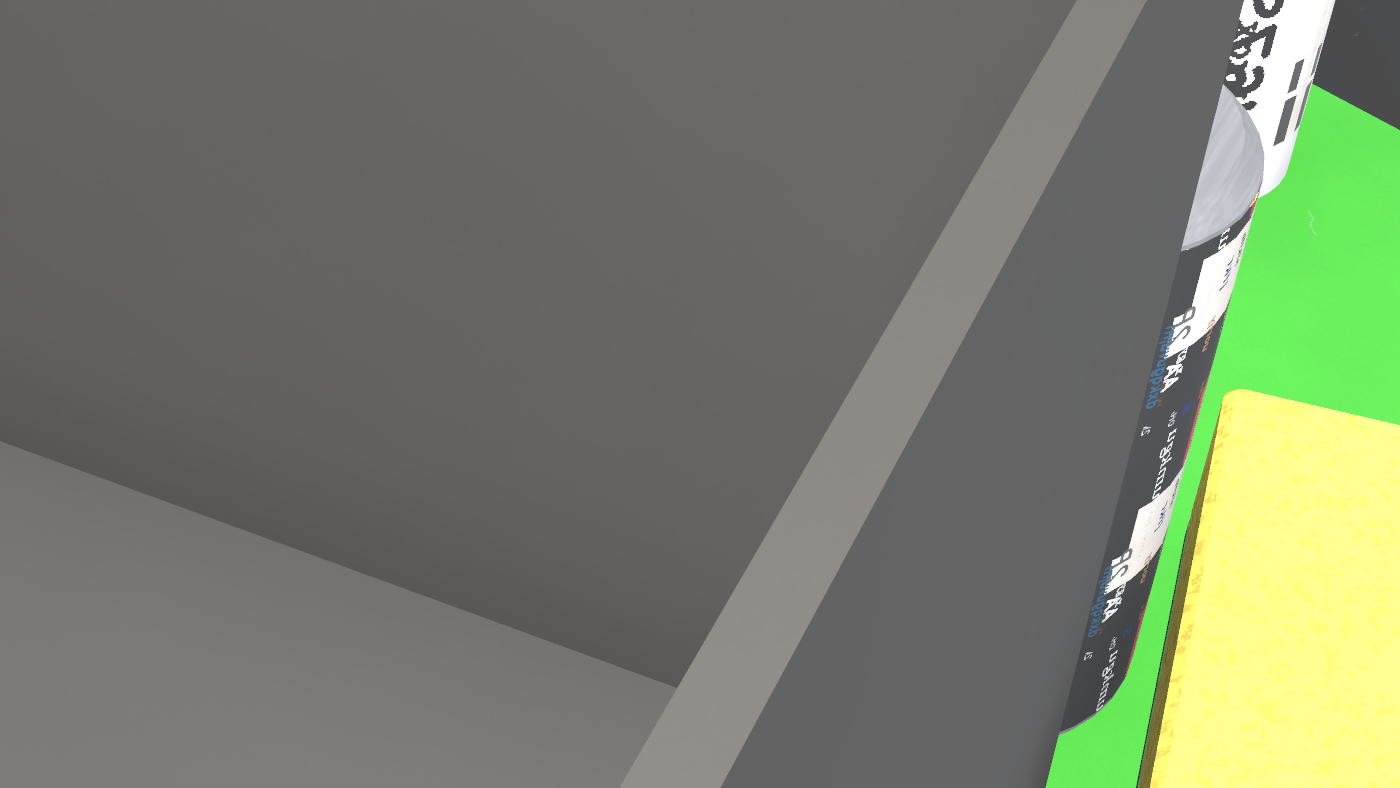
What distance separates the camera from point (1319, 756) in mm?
426

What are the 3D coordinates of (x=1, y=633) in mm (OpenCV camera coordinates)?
(-128, 44, 474)

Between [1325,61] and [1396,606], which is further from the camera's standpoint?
[1325,61]

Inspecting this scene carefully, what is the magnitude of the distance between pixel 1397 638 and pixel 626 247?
151 millimetres

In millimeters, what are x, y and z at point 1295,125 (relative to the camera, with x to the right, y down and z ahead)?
(138, -62, 602)

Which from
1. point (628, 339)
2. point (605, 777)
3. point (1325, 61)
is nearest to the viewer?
point (628, 339)

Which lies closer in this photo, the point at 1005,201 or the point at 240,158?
the point at 1005,201

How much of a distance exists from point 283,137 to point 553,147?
0.051 m

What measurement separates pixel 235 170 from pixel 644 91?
84 mm

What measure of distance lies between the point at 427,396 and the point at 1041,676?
12.8cm

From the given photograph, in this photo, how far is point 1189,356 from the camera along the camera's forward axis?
420 millimetres

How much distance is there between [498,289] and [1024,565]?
5.60 inches

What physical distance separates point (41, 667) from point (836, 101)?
0.188 m

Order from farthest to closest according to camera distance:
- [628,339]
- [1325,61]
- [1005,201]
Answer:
[1325,61]
[628,339]
[1005,201]

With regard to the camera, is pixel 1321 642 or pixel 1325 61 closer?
pixel 1321 642

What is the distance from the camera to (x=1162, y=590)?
509 mm

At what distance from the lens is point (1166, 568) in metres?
0.514

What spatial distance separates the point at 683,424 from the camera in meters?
0.435

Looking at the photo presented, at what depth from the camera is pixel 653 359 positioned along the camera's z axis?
1.407 feet

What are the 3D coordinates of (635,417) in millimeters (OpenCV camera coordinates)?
(-11, 4, 439)

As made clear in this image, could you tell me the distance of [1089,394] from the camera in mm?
326

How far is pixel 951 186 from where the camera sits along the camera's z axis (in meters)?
0.384

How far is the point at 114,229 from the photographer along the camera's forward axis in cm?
46.1
